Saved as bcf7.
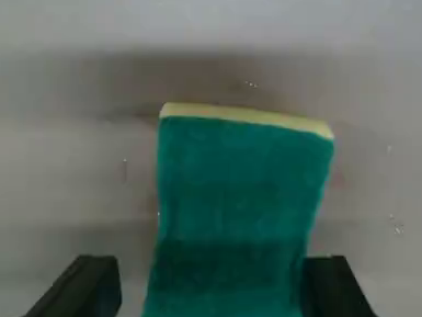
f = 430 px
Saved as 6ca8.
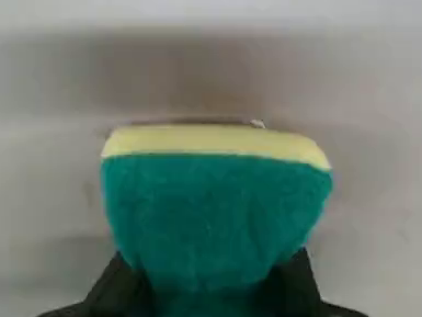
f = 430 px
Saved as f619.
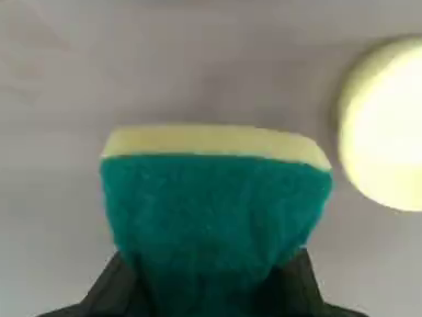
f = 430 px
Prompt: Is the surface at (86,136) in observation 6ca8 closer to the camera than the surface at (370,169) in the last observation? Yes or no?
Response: yes

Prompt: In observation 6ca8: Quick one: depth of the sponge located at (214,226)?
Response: 0.122 metres

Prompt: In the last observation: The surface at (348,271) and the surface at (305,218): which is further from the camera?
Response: the surface at (348,271)

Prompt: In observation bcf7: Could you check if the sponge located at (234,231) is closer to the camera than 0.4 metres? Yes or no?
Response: yes

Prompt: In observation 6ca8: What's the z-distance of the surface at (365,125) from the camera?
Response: 0.159 metres

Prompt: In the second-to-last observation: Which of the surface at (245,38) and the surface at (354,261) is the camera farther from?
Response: the surface at (354,261)

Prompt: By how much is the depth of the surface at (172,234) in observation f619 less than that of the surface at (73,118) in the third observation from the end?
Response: 0.065 metres

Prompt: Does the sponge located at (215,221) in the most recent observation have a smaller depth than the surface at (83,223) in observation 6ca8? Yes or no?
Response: yes

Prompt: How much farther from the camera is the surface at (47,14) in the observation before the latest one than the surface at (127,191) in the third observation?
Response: 0.028 metres

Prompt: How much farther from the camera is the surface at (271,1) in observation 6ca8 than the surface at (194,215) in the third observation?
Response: 0.026 metres

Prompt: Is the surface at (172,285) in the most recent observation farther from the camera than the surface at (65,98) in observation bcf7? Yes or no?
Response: no

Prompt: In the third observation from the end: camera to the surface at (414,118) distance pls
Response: 0.182 metres

